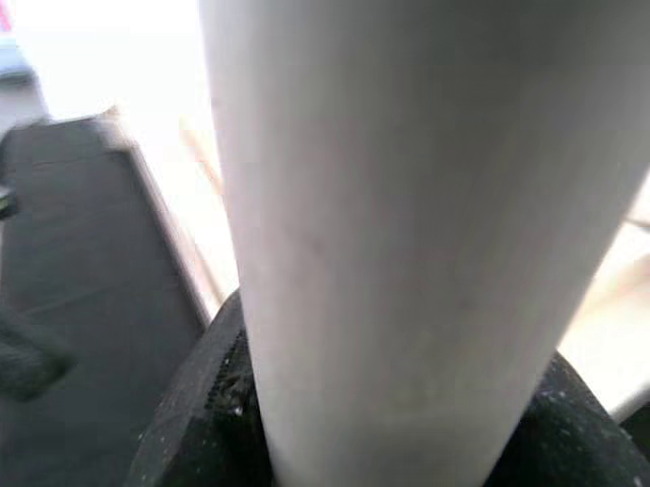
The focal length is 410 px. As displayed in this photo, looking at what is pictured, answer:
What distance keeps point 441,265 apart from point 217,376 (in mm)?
37

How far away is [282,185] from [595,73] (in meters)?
0.03

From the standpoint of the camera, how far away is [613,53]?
36 mm

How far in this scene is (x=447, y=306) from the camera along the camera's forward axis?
0.159 feet

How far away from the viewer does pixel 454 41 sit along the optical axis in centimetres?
3.5

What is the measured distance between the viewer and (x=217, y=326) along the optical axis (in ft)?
0.23

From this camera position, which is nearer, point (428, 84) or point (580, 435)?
point (428, 84)

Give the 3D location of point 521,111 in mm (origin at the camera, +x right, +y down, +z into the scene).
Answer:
(18, -12, 37)

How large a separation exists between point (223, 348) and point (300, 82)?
4.4 cm

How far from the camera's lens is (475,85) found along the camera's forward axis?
3.6 centimetres

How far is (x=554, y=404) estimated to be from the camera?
0.196ft

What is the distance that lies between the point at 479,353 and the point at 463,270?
14 millimetres

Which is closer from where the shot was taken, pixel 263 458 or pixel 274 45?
pixel 274 45

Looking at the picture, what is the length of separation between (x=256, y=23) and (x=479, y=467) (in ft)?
0.21

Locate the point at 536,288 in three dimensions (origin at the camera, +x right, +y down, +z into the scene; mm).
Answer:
(25, 6, 48)

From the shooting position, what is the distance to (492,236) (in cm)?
4.3

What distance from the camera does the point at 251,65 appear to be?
4.2 cm

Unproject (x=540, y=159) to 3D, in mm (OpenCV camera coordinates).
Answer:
(20, -8, 39)

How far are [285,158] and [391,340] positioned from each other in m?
0.03

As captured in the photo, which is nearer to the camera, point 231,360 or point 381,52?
point 381,52

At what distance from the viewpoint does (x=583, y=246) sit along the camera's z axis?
0.05 m
